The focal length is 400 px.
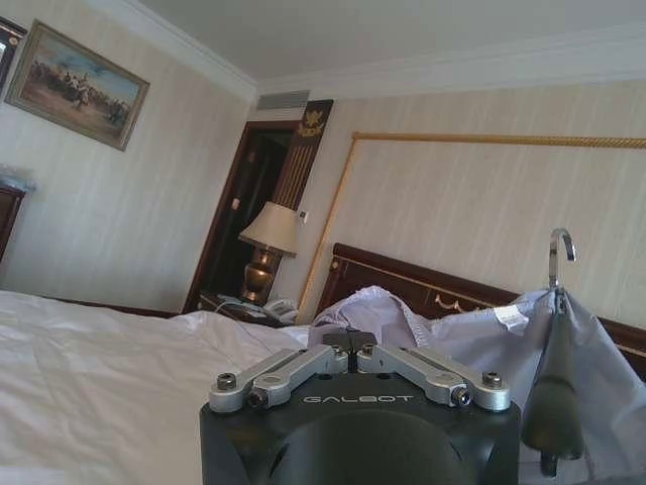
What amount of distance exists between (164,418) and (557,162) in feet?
6.523

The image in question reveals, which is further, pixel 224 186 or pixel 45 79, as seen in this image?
pixel 224 186

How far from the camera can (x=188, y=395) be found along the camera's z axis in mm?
1093

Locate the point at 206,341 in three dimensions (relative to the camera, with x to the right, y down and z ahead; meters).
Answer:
(-0.504, 0.394, 1.670)

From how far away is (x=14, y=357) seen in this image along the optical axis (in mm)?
969

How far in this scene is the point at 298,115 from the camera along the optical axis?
11.201 ft

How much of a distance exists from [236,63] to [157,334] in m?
2.978

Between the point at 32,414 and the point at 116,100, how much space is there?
3.033 metres

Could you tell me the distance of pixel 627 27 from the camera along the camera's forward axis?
1.865 meters

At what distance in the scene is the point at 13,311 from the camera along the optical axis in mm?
1232

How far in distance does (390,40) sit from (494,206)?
1.301m

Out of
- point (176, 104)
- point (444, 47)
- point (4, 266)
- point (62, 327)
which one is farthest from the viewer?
point (176, 104)

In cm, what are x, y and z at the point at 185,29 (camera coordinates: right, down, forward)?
(-118.2, -182.5, 330.4)

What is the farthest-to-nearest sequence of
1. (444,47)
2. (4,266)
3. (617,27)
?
1. (4,266)
2. (444,47)
3. (617,27)

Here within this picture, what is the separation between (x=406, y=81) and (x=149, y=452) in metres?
2.614

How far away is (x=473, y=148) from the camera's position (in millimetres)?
2246

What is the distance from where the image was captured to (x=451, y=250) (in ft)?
7.168

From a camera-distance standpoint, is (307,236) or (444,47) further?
(307,236)

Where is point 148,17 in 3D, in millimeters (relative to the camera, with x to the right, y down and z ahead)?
(-1442, -1869, 3200)

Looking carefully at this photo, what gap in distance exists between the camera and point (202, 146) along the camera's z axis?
3734mm

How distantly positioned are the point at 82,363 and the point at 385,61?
2.627 m

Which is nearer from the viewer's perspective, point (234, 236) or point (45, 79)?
point (45, 79)

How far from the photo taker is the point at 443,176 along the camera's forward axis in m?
2.331
